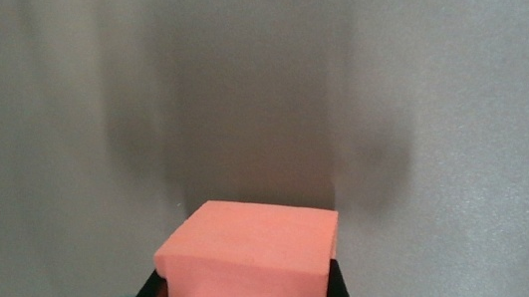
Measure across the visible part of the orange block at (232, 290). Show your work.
True size ≈ 5.5 cm
Edge pixels: (168, 290), (326, 290)
Size in the image = 326 - 168 = 158 px
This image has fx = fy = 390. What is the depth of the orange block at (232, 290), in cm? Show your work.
Depth = focal length * true size / size in the image = 390 * 5.5 / 158 = 13.6 cm
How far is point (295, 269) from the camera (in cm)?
12.5
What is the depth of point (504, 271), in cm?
16.5
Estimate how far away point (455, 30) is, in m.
0.155
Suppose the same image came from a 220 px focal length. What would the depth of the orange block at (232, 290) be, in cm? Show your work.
Depth = focal length * true size / size in the image = 220 * 5.5 / 158 = 7.7 cm
